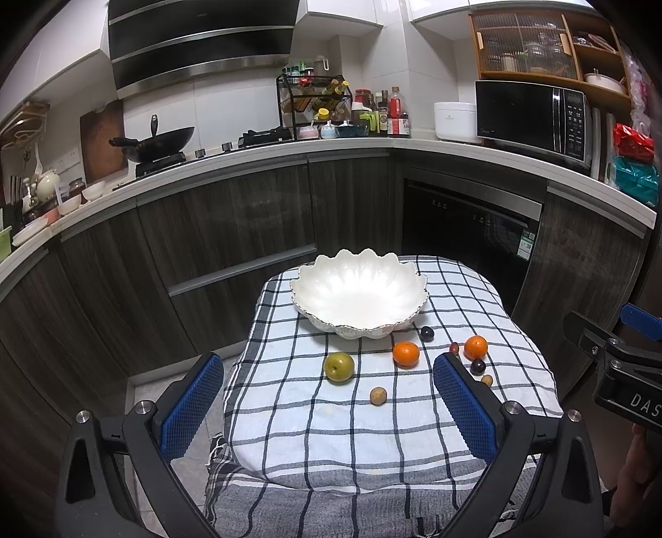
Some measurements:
For this image, is the camera closer to the surface at (166, 423) or not, when compared with the surface at (336, 454)? Write 1 for yes and 0 for no.
1
the surface at (252, 158) vs the surface at (384, 222), which is further away
surface at (384, 222)
Which is the closer of the two, the surface at (407, 83) or the surface at (536, 210)?
surface at (536, 210)
How far is the surface at (350, 444) from the surface at (166, 423) in meters? Leave out the unit.
0.299
What is the distance between the camera and the surface at (350, 444) in meters? Leave out the unit.
0.291
how far is it the surface at (252, 158) to the surface at (536, 210)
Answer in meters. Leave out the unit.
0.842
